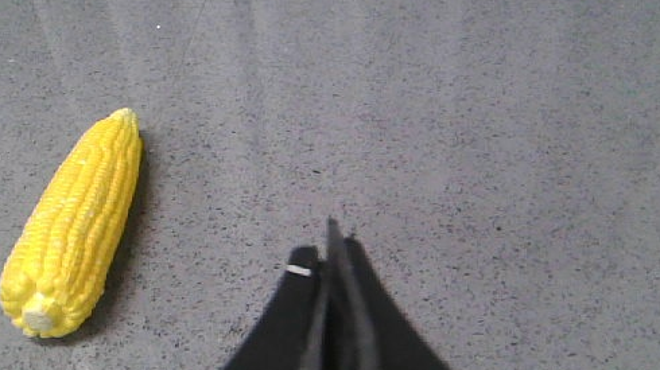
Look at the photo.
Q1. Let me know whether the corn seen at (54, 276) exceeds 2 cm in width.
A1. yes

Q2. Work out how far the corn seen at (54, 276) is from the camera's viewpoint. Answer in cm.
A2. 33.1 cm

